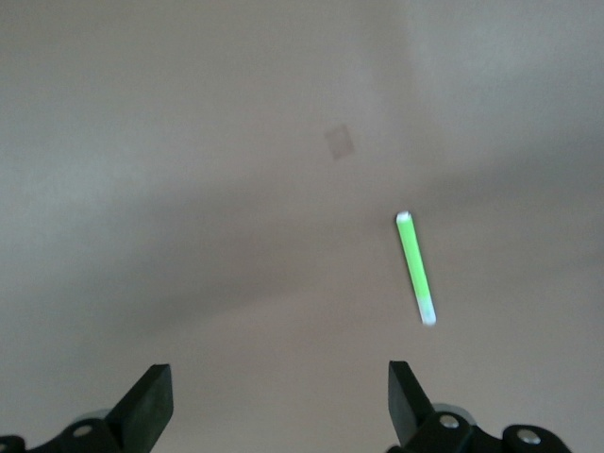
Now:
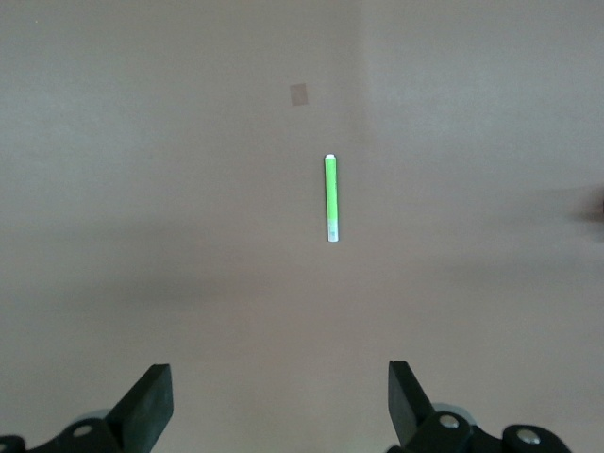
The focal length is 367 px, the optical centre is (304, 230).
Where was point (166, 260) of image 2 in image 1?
[219, 394]
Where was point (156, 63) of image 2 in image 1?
[134, 156]
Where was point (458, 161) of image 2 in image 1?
[590, 174]
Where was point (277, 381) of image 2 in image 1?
out of view
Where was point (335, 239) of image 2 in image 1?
[432, 320]
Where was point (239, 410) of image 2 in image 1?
out of view
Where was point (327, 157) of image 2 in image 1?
[399, 218]
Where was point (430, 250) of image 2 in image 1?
[568, 302]
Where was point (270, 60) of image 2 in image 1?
[287, 108]
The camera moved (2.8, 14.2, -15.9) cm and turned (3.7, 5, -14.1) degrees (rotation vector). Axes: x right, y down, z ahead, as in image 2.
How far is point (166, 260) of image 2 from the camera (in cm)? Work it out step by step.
In image 1: (219, 394)
Lens distortion: small
Without the rotation = (219, 394) rotated by (-3.7, -5, 14.1) degrees = (138, 397)
Parallax in y = 397 - 260 = 137 px
Pixels from centre = 397 - 230 = 167 px
Depth = (focal length · move down - pixels from centre · move ahead) / parallax = (367 · 14.2 - 167 · (-15.9)) / 137 = (5211.4 - (-2655.3)) / 137 = 7866.7 / 137 = 57.4 cm
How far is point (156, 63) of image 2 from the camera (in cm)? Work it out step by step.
In image 1: (134, 156)
Lens distortion: small
Without the rotation = (134, 156) rotated by (-3.7, -5, 14.1) degrees = (118, 133)
Parallax in y = 133 - 63 = 70 px
Pixels from centre = 133 - 230 = -97 px
Depth = (focal length · move down - pixels from centre · move ahead) / parallax = (367 · 14.2 - (-97) · (-15.9)) / 70 = (5211.4 - 1542.3) / 70 = 3669.1 / 70 = 52.4 cm
